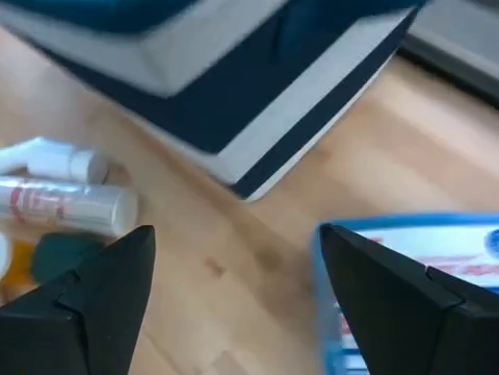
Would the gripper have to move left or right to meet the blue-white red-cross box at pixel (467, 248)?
right
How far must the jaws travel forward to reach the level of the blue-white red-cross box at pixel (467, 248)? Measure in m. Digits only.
0.107
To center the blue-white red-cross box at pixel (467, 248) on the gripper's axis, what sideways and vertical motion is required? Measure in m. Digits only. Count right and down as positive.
0.163, 0.067
